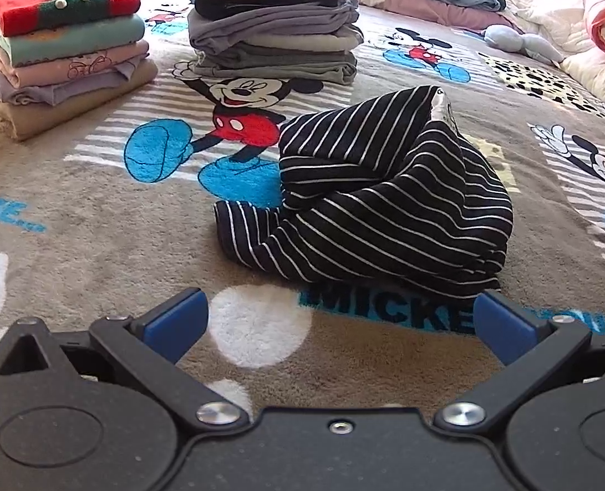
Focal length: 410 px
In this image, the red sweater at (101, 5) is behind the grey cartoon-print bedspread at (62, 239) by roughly 3.9 inches.
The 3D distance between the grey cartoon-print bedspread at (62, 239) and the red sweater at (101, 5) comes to 12.1 inches.
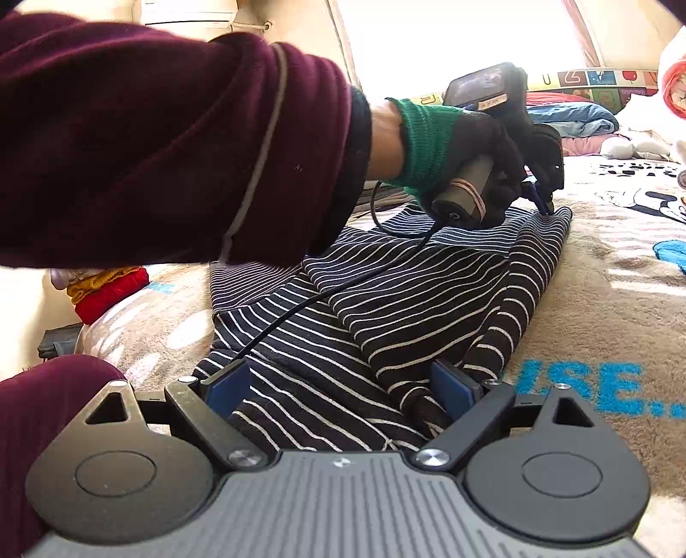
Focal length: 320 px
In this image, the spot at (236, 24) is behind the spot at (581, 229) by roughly 62.4 inches.
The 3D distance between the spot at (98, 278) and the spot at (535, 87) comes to 75.5 inches.
